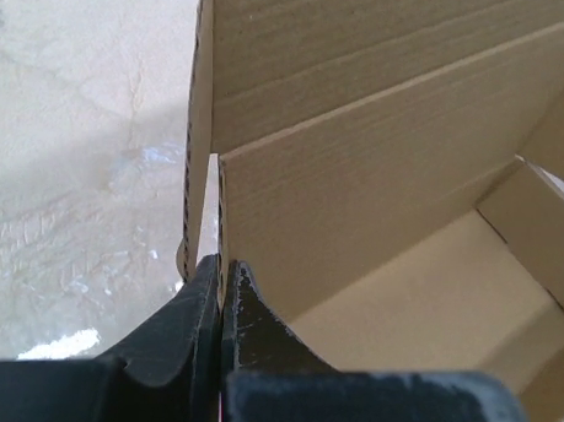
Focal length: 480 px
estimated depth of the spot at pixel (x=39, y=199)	10.0 in.
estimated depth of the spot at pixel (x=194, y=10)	11.8 in.
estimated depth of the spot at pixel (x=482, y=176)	9.7 in.
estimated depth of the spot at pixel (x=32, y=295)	9.5 in.
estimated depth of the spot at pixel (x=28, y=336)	9.2 in.
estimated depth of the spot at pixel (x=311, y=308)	9.8 in.
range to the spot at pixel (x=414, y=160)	7.3 in.
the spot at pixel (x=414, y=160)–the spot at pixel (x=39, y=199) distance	7.7 in.
